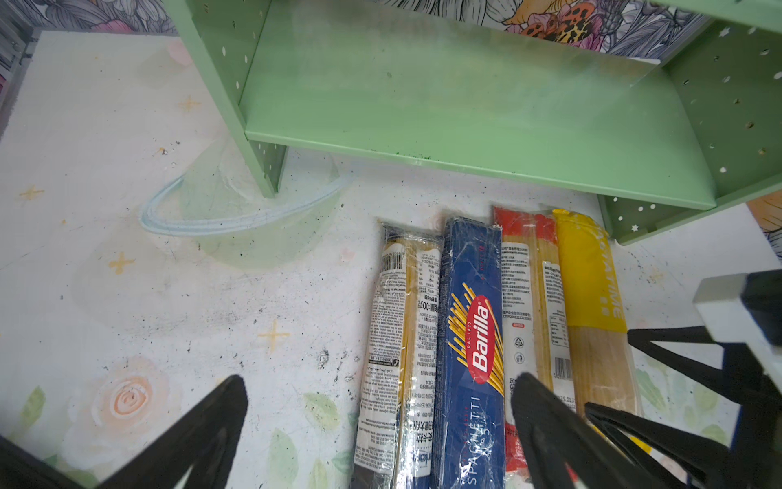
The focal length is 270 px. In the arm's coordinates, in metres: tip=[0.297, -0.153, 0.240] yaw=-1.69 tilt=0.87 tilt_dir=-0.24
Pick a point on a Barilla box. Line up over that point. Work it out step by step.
Barilla box: at (468, 450)
Spot straight below the gripper: (348, 371)
Error right in the image ≈ 0.113 m
Error up in the image ≈ -0.064 m
Image right, in the arm's axes = (cos(yaw), sin(yaw)) = (cos(-1.69), sin(-1.69)) = (-0.119, -0.993)
Image up, in the arm's axes = (-sin(yaw), cos(yaw)) = (0.993, -0.119)
Move = error right × image right + error up × image up = 0.113 × (-0.119, -0.993) + (-0.064) × (0.993, -0.119) = (-0.077, -0.105) m
New position = tip + move = (0.297, -0.153) + (-0.077, -0.105) = (0.220, -0.258) m
Length of the move = √((-0.077)² + (-0.105)²) = 0.130 m
Lined up already (within 0.02 m)? 0.130 ≥ 0.02, so no
